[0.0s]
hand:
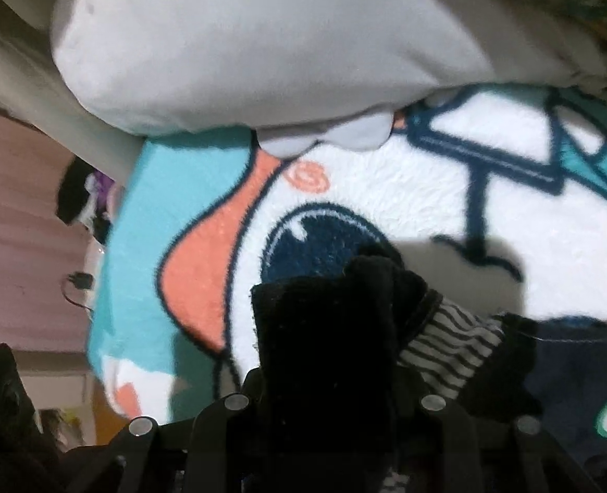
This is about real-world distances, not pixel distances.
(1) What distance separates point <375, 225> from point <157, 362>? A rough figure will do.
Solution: 22 cm
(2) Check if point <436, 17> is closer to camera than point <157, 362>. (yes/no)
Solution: yes
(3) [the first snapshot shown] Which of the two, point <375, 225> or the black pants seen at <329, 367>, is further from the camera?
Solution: point <375, 225>
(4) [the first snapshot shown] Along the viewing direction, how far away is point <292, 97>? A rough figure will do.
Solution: 16 cm
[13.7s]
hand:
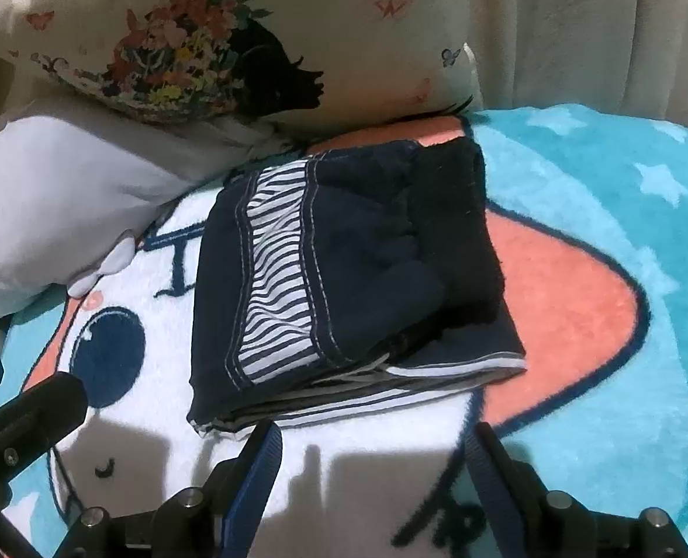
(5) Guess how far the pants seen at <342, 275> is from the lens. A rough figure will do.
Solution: 15 cm
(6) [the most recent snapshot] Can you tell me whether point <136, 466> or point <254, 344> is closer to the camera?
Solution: point <254, 344>
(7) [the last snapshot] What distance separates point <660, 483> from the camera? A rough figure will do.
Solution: 10 cm
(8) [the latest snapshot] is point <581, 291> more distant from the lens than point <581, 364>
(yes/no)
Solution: yes
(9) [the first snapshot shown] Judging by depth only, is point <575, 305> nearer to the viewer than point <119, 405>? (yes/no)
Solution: yes
